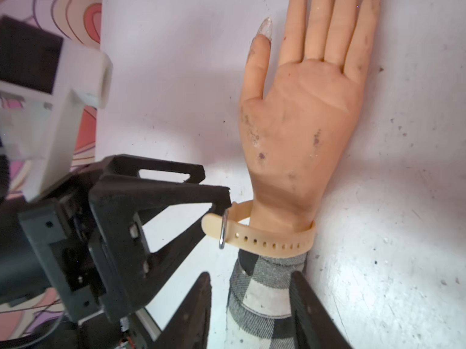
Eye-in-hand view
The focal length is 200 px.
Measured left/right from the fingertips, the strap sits 0.5 inches right.
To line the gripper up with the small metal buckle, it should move 0.7 inches left and 0.3 inches up.
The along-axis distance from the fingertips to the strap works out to 1.2 inches.
